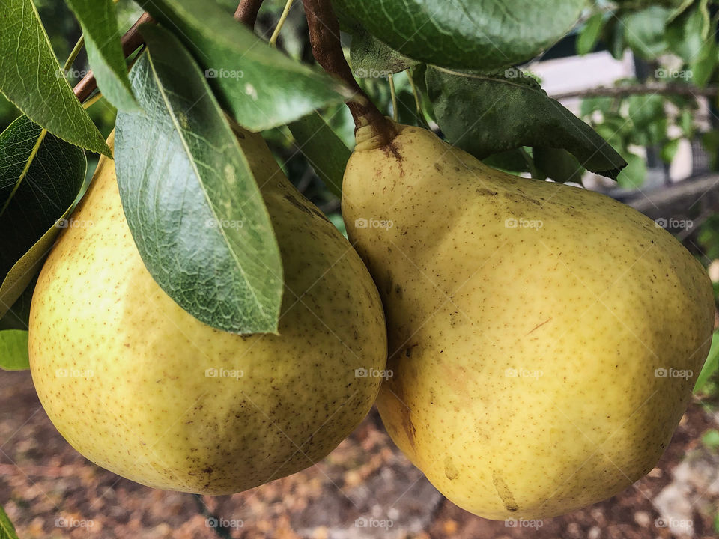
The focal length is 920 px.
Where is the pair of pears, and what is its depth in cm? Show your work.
Position in the image: (465, 335)
Opposite edges: (30, 350), (711, 324)
Span in the image = √((711 - 30)² + (350 - 324)²) = 681 px
Real span ≈ 15.9 cm
Distance = focal length · real span / span in the image = 920 · 15.9 / 681 = 21.5 cm
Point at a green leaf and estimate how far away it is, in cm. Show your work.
Position in the image: (194, 195)
Opposite edges: (142, 27), (241, 332)
Span in the image = √((241 - 142)² + (332 - 27)²) = 321 px
Real span ≈ 6.1 cm
Distance = focal length · real span / span in the image = 920 · 6.1 / 321 = 17.5 cm
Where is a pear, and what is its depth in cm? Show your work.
Position in the image: (522, 326)
Opposite edges: (363, 128), (642, 475)
Span in the image = √((642 - 363)² + (475 - 128)²) = 445 px
Real span ≈ 10.7 cm
Distance = focal length · real span / span in the image = 920 · 10.7 / 445 = 22.1 cm
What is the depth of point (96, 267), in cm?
20.3
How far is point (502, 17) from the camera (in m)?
0.170
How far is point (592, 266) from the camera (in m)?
0.216
